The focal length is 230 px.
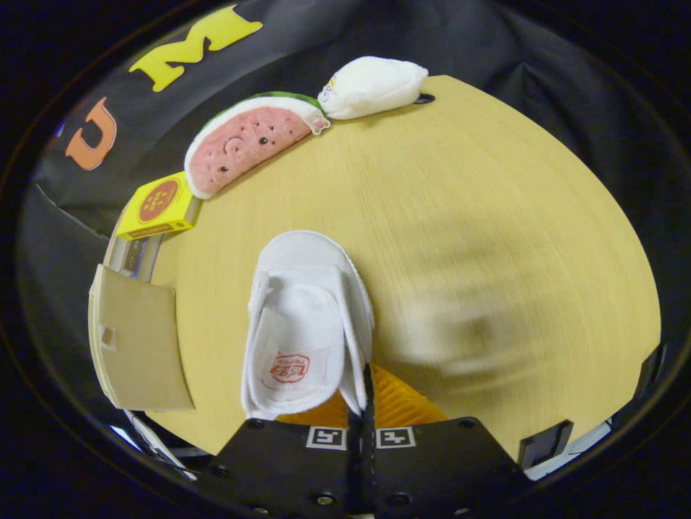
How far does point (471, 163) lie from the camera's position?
0.23 meters

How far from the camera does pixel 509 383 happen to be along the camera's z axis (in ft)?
0.43

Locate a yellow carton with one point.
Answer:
(158, 205)

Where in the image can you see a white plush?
[371, 86]

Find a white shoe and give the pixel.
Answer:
[306,317]

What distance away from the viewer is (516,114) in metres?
0.24

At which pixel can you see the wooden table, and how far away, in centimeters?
[489,216], 20.1 centimeters

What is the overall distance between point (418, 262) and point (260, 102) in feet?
1.27

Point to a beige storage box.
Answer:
(137, 346)

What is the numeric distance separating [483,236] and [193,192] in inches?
19.69

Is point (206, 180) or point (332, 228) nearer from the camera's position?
point (332, 228)

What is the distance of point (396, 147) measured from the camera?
28.8cm

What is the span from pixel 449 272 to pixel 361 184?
0.540 feet

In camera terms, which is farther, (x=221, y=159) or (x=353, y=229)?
(x=221, y=159)

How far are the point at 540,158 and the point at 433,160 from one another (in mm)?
162

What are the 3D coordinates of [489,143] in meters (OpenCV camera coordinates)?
(0.195, -0.190, 0.236)

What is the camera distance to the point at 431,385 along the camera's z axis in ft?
0.52

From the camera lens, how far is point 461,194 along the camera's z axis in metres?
0.22

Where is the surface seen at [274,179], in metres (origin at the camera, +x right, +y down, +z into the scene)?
(-0.121, -0.154, 0.356)

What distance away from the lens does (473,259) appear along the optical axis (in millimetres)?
192

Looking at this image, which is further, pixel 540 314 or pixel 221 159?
pixel 221 159

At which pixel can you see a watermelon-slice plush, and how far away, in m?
(248, 144), 0.325 m

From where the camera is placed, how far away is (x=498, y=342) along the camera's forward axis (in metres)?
0.15
